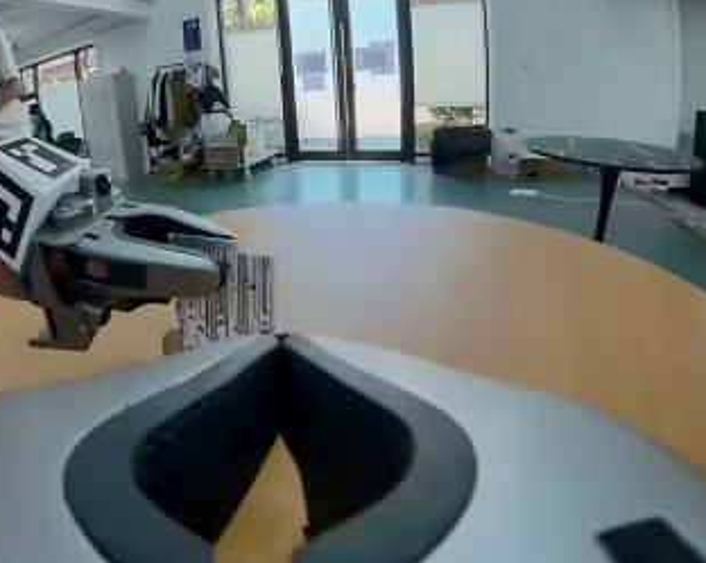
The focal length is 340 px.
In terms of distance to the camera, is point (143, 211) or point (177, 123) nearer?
point (143, 211)

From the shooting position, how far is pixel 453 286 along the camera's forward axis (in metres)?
0.428

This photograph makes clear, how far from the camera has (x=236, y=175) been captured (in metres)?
3.611

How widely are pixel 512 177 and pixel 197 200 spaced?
3.175 m

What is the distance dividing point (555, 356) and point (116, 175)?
5373 millimetres

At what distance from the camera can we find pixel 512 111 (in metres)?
3.291

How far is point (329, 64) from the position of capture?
346.5 centimetres

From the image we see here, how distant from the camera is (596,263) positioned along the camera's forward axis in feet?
1.413

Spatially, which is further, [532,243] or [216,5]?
[216,5]

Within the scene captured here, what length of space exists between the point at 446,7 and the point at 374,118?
1533 mm

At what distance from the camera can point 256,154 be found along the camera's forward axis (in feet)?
11.753

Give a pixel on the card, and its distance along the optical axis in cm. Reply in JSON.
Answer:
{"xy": [227, 299], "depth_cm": 24.5}

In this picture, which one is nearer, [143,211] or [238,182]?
[143,211]

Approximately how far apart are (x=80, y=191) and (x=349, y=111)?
4.041m

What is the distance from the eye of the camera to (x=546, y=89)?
3092mm

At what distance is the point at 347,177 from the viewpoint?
11.387 feet

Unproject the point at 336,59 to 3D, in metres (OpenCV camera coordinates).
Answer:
(-0.117, -2.550, 3.424)

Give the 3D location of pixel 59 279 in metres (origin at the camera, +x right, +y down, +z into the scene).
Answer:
(-0.202, 0.012, 0.192)
